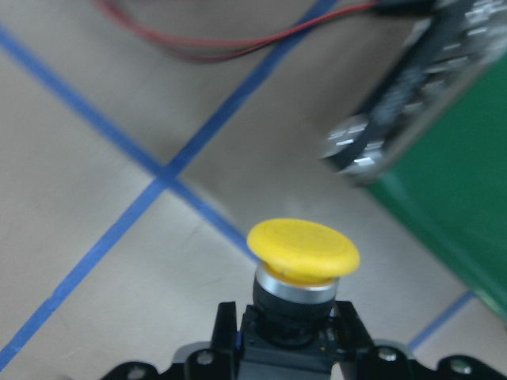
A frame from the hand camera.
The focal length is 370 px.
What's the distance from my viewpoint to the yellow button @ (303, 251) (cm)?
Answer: 12.3
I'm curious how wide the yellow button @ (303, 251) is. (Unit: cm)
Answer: 3.9
